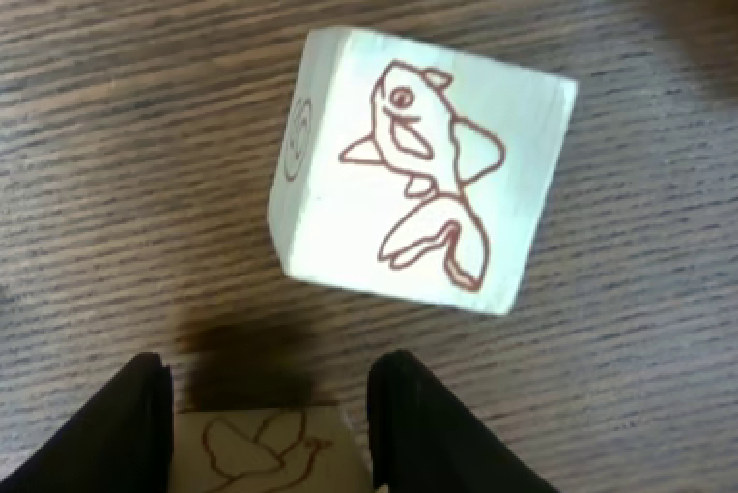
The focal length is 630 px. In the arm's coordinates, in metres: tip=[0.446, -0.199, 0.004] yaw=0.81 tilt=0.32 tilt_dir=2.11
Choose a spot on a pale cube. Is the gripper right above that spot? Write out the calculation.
Pale cube: at (425, 124)
Going straight down, the gripper lands at: (275, 386)
Offset right in the picture ≈ 0.015 m
Offset up in the picture ≈ 0.042 m
Picture right, in the arm's axes = (cos(yaw), sin(yaw)) = (cos(0.81), sin(0.81)) = (0.689, 0.724)
Picture up, in the arm's axes = (-sin(yaw), cos(yaw)) = (-0.724, 0.689)
Move = offset right · picture right + offset up · picture up = 0.015 · (0.689, 0.724) + 0.042 · (-0.724, 0.689) = (-0.020, 0.040) m
Target = tip + move = (0.446, -0.199) + (-0.020, 0.040) = (0.426, -0.159) m
Distance to move = √((-0.020)² + 0.040²) = 0.045 m
Lined up (within 0.02 m)? 0.045 ≥ 0.02, so no
